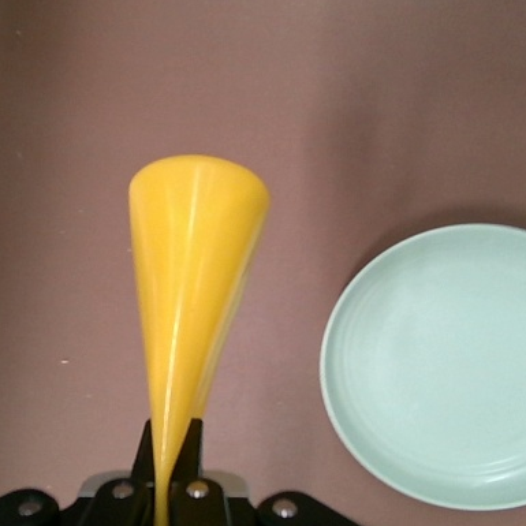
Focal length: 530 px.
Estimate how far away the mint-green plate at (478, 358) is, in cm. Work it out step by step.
Real size ≈ 19.9 cm
Edge pixels: (479, 224), (479, 508)
Apparent size = 508 − 224 = 284 px
Distance = focal length × real size ÷ apparent size = 530 × 19.9 ÷ 284 = 37.1 cm
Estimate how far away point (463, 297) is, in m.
0.37
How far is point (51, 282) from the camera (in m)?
0.45
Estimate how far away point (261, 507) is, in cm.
11.1
